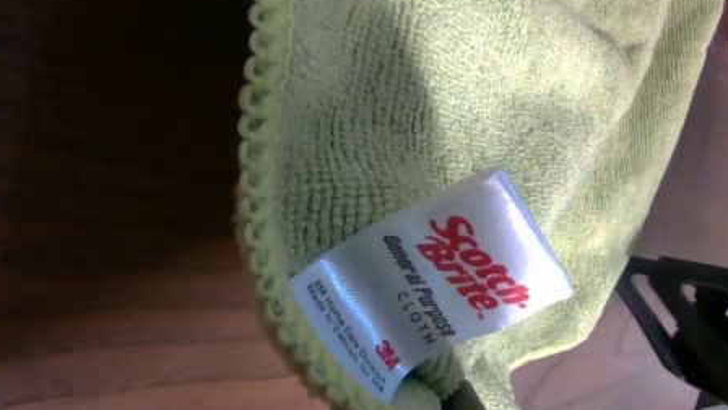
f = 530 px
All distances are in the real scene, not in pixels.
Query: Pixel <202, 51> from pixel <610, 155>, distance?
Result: 19.6 cm
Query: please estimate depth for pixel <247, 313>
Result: 12.2 cm
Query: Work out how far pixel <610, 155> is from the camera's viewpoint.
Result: 23.4 cm
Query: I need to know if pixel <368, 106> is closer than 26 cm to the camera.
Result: yes
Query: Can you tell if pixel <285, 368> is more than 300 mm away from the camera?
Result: no
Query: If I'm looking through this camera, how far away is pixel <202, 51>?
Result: 10.1 cm
